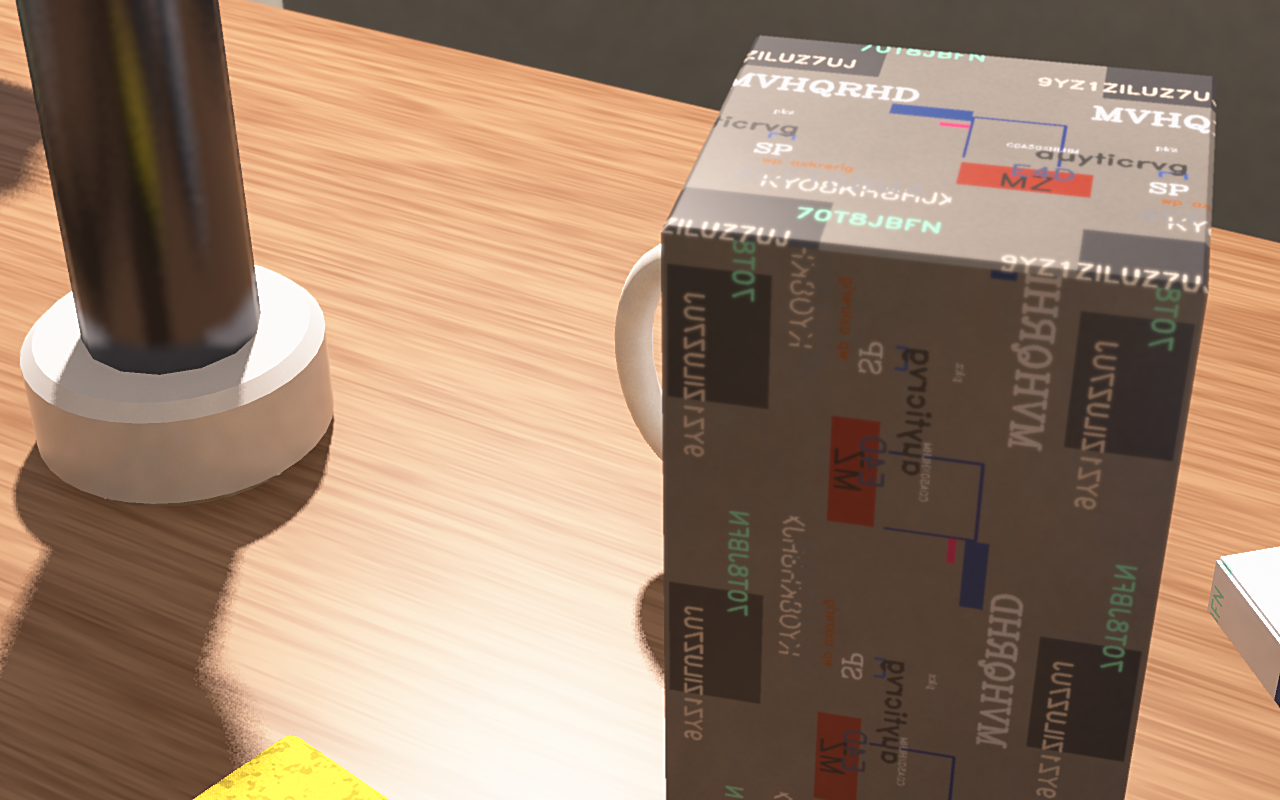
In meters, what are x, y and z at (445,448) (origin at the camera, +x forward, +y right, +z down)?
(0.596, -0.056, 0.014)

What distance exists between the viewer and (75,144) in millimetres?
529

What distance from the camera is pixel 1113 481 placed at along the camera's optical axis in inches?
10.92

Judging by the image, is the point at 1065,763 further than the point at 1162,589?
No

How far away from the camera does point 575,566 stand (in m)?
0.550

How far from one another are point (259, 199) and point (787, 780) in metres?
0.449

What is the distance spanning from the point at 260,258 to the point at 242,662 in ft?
0.675

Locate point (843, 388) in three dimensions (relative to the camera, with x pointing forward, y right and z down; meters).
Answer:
(0.280, 0.028, -0.002)

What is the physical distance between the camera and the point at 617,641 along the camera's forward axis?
1.719ft

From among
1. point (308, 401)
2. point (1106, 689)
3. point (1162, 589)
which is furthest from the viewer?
point (308, 401)

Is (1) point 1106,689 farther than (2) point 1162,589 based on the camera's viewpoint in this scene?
No

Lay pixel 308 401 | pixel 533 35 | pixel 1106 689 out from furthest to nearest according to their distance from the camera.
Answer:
pixel 533 35 > pixel 308 401 > pixel 1106 689

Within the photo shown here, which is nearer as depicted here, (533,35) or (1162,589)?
(1162,589)

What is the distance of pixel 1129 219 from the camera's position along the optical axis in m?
0.273

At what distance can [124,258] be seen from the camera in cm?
54.6

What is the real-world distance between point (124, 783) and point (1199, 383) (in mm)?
334

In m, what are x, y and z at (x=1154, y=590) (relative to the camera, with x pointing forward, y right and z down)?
(0.286, 0.072, 0.026)

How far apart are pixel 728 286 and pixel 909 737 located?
0.081m

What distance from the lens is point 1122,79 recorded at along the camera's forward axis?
309mm

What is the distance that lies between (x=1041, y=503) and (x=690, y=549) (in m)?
0.052

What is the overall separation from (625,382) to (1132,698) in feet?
0.838

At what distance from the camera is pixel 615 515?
1.864 ft

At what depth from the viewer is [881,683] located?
307 mm
